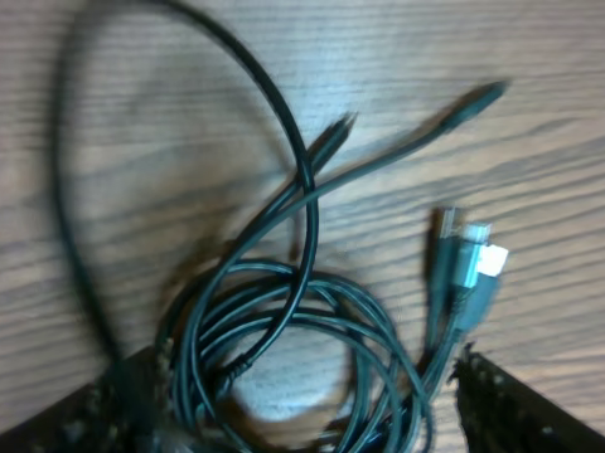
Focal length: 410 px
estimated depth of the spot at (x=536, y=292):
20 cm.
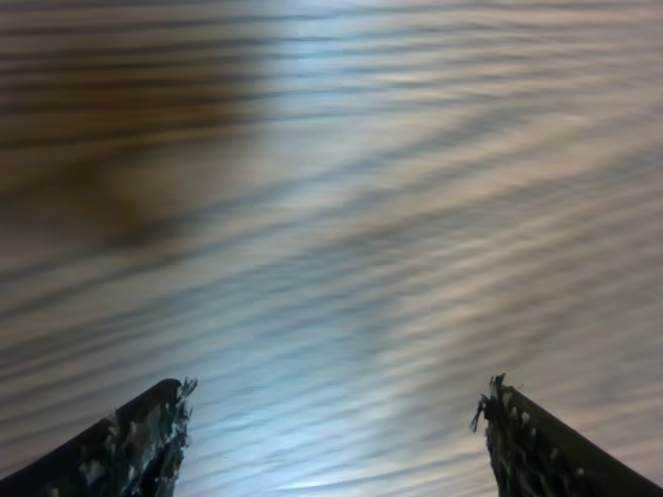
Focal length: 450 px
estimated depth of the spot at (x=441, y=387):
16 cm.
